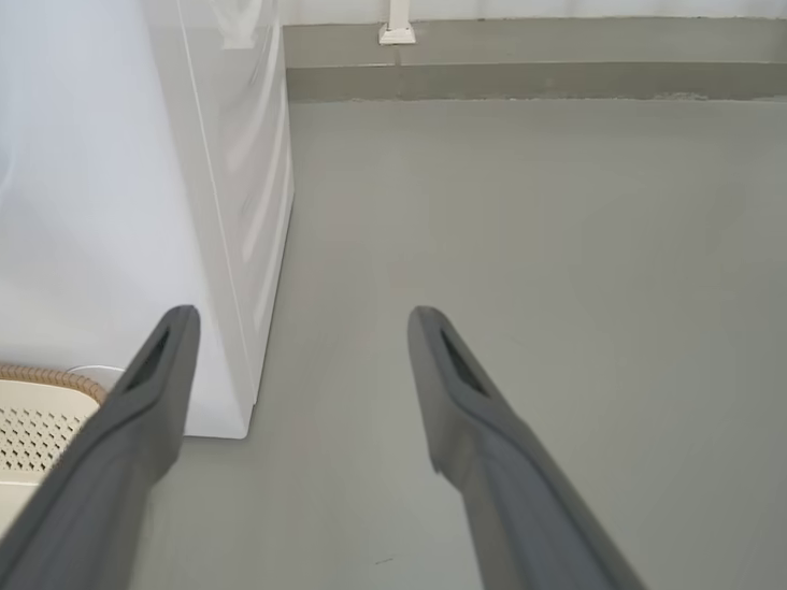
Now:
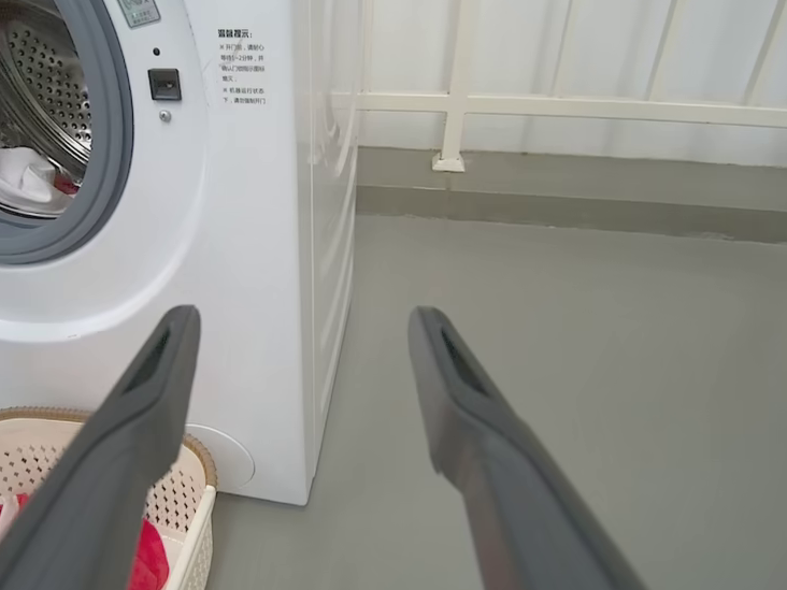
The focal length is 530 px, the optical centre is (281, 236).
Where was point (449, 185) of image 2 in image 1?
[399, 59]
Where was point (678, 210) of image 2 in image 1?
[648, 68]
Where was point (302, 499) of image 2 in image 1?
[239, 431]
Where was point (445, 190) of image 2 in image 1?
[394, 66]
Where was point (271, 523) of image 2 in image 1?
[209, 458]
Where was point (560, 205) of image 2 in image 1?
[522, 73]
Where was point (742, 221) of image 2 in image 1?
[715, 77]
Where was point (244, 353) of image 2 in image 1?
[132, 275]
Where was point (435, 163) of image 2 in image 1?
[382, 36]
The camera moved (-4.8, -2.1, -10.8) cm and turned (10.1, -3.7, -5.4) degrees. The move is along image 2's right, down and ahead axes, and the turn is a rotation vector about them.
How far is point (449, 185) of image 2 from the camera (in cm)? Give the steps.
In image 1: (399, 59)
Lens distortion: small
With the camera's turn undone = (399, 59) rotated by (-10.1, 3.7, 5.4) degrees = (442, 169)
Shift in y = 169 − 185 = -16 px
Pixels from centre = 169 − 236 = -67 px
Depth = (focal length × move down − pixels from centre × move ahead) ÷ shift = (530 × (-2.1) − (-67) × (-10.8)) ÷ (-16) = (-1113 − 723.6) ÷ (-16) = -1836.6 ÷ (-16) = 114.8 cm
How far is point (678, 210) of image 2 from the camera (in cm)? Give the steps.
In image 1: (648, 68)
Lens distortion: too large to triangulate
Depth by eye ≈ 106.1 cm
